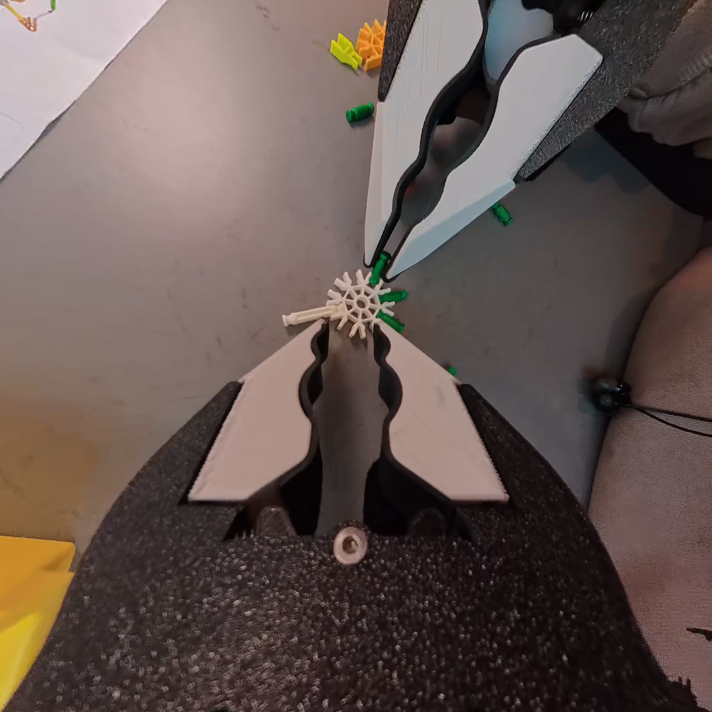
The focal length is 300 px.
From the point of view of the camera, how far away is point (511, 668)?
0.130 ft

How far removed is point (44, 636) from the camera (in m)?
0.088

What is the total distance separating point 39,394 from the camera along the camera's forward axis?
0.429 ft

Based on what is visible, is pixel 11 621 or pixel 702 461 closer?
pixel 11 621

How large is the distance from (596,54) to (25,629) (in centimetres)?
24.3

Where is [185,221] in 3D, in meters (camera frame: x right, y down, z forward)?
(-0.088, -0.069, 0.155)

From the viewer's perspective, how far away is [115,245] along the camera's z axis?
0.477ft

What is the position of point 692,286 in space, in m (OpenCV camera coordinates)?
(0.225, -0.046, 0.199)

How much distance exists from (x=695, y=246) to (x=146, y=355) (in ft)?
1.295

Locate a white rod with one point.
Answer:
(306, 316)

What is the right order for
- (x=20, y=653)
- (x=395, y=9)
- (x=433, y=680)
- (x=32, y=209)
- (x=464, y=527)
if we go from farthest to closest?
1. (x=32, y=209)
2. (x=395, y=9)
3. (x=20, y=653)
4. (x=464, y=527)
5. (x=433, y=680)

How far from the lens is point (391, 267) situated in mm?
146

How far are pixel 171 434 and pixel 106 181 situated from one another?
129 mm

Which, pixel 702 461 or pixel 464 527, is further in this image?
pixel 702 461

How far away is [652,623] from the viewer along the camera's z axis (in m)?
0.147

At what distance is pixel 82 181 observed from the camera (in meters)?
0.146

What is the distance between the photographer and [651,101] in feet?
0.607

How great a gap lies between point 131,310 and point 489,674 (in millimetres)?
175

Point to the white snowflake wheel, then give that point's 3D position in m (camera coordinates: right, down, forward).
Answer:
[360, 304], at (0.002, -0.029, 0.167)

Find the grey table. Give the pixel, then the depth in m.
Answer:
(173, 231), 0.153 m
